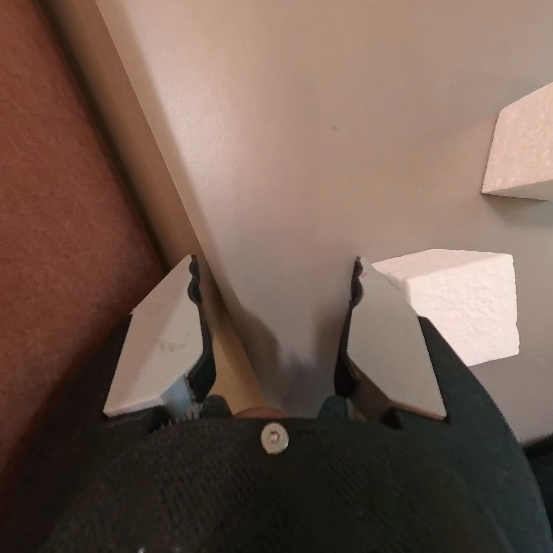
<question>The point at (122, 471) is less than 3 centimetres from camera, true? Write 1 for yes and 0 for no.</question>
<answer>0</answer>
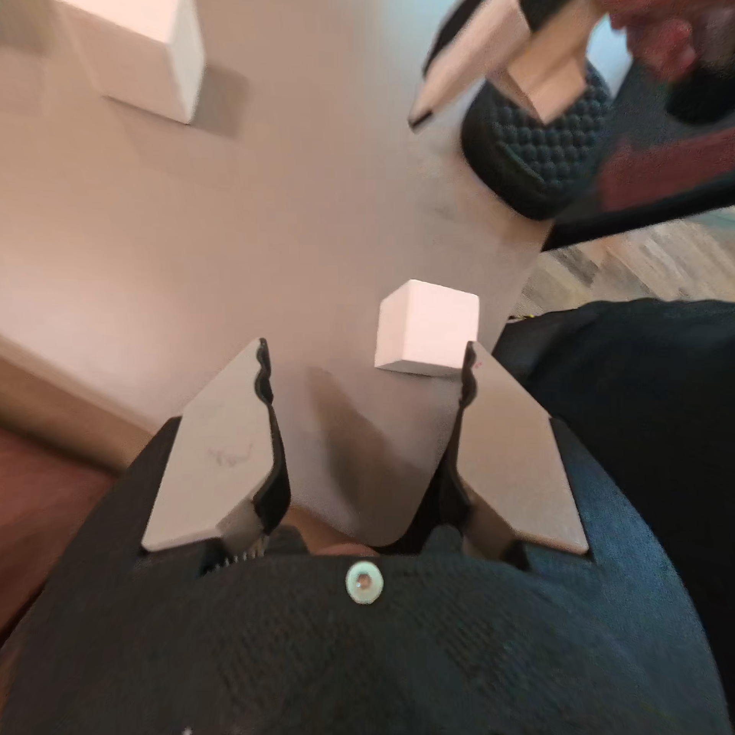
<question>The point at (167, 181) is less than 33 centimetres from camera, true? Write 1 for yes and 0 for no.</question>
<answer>1</answer>
